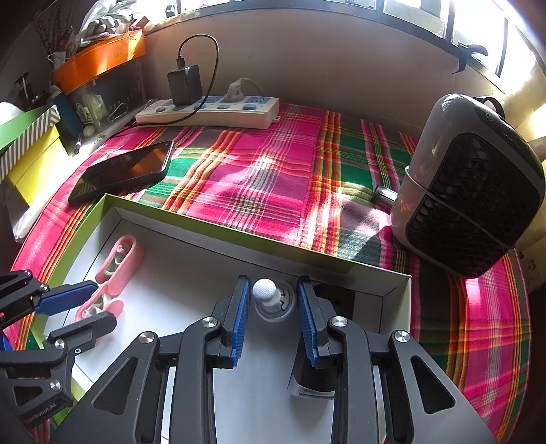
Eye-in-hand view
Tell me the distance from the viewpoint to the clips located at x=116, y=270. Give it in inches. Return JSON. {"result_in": 4.7}
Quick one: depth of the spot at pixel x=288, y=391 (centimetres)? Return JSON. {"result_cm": 9.2}
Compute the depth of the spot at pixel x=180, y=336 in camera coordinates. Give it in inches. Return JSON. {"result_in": 2.9}
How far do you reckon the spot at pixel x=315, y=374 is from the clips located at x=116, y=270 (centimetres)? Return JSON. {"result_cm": 14.4}
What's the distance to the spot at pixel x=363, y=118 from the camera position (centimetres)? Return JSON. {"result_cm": 33.2}
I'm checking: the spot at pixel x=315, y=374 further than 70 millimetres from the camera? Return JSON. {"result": true}
